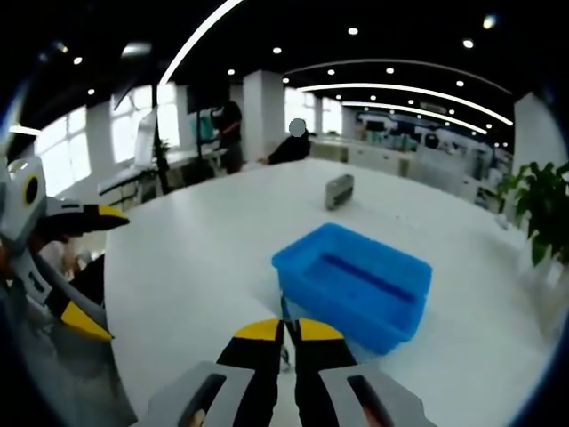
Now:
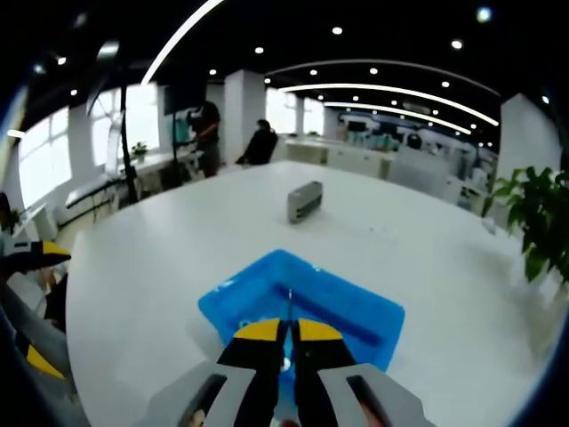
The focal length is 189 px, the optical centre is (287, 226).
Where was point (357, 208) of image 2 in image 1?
[383, 200]
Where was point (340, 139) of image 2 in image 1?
[359, 138]
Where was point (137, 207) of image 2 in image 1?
[170, 197]
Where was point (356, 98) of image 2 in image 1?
[373, 97]
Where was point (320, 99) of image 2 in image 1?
[338, 98]
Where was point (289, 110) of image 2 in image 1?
[308, 110]
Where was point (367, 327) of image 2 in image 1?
[402, 287]
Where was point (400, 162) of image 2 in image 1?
[418, 161]
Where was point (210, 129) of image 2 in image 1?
[232, 127]
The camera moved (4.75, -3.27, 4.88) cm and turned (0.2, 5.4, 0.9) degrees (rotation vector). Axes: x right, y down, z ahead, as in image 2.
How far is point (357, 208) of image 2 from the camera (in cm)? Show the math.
In image 1: (383, 200)
Lens distortion: too large to triangulate
Depth by eye ≈ 49.9 cm
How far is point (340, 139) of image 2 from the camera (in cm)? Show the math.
In image 1: (359, 138)
Lens distortion: too large to triangulate
Depth by eye ≈ 452.8 cm
